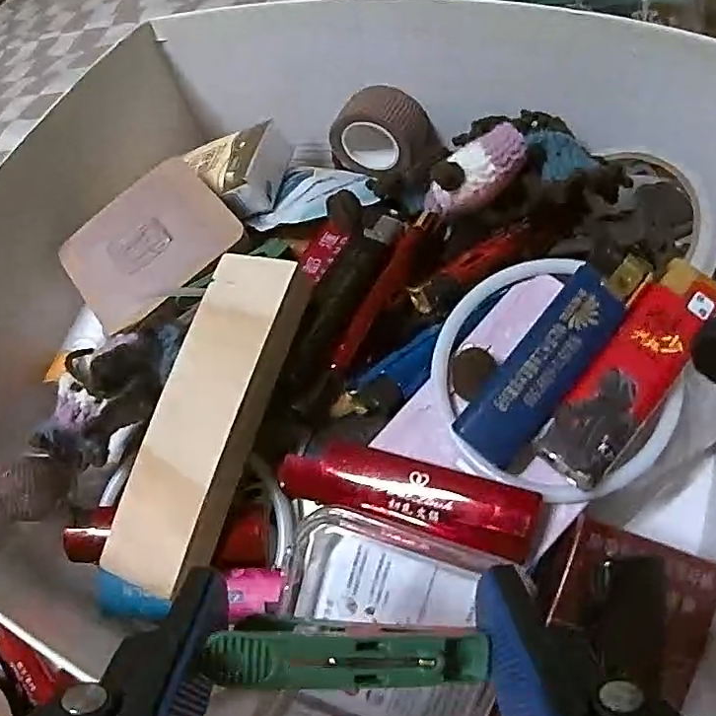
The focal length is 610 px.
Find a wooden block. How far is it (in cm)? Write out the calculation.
Position in the image: (215, 433)
Endpoints: (143, 590), (265, 258)
Size in pixels = sqrt((265 - 143)^2 + (590 - 258)^2) = 354 px
True size ≈ 12.2 cm
Depth = focal length * true size / size in pixels = 610 * 12.2 / 354 = 21.0 cm
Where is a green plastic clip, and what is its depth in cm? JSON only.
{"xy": [343, 657], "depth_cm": 9.8}
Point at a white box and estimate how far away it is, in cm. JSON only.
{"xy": [452, 38], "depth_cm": 21.5}
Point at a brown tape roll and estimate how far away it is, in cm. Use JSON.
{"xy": [383, 132], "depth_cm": 25.3}
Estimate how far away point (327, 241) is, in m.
0.243
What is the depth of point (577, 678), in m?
0.079
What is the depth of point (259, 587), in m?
0.194
